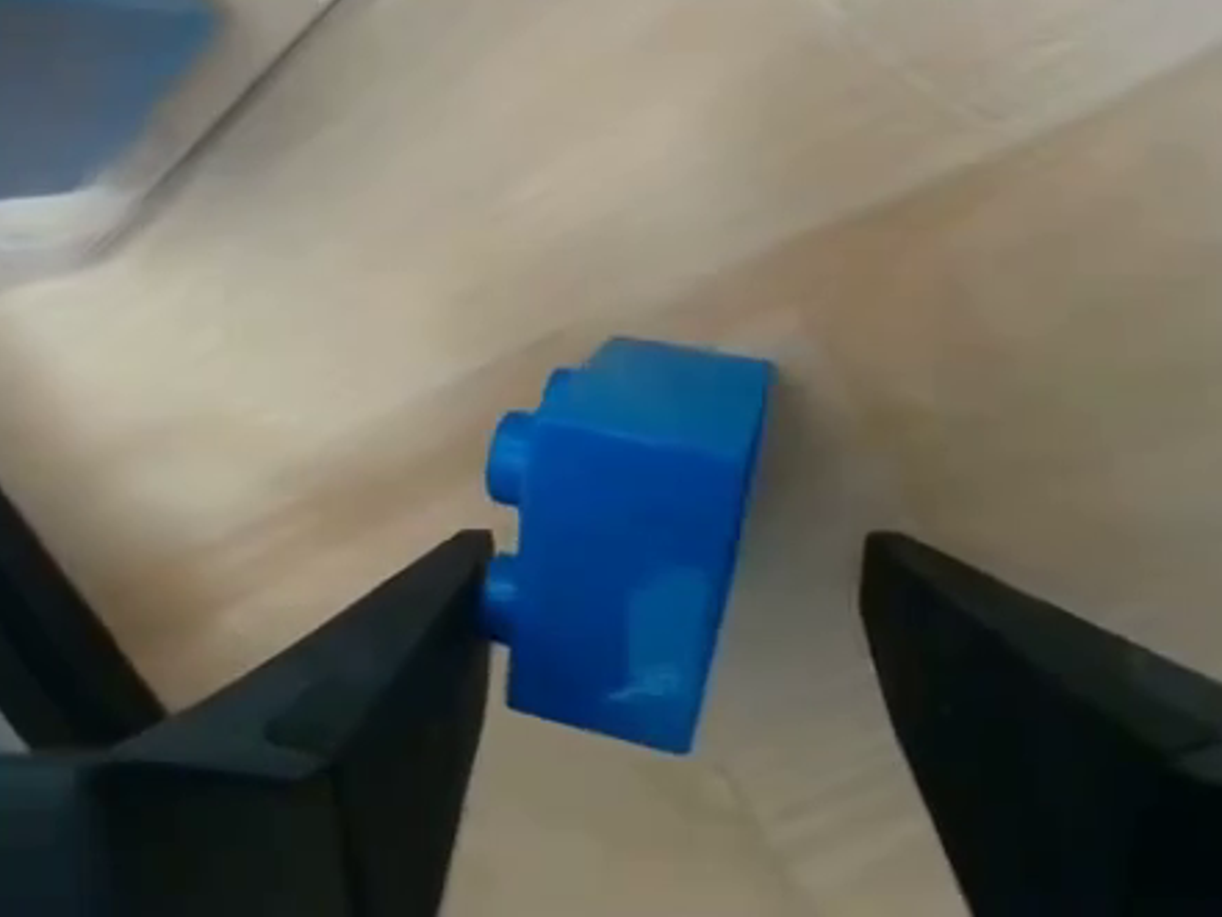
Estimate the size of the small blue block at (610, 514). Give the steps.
Real size ≈ 4.1 cm
Edge pixels: (564, 723), (649, 342)
Apparent size = sqrt((649 - 564)^2 + (723 - 342)^2) = 390 px
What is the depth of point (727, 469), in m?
0.077
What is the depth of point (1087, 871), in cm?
6.5
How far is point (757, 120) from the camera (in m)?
0.094
